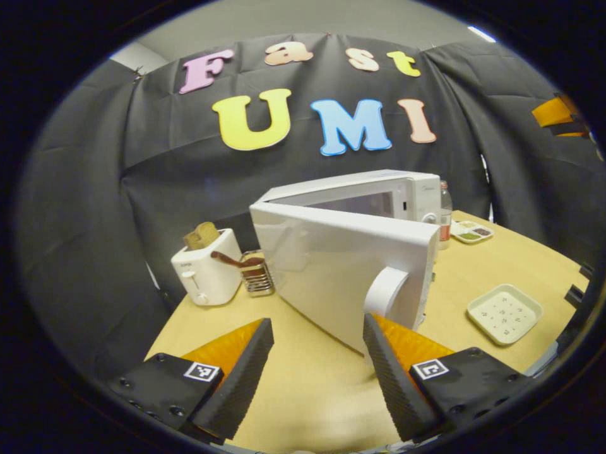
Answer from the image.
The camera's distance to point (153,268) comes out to 32 inches.
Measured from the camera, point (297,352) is 12 inches away.
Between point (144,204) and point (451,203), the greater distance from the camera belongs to point (144,204).
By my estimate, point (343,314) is 10 inches from the camera.
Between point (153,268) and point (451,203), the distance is 51 inches.
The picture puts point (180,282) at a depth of 33 inches.
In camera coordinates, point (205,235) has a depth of 22 inches.
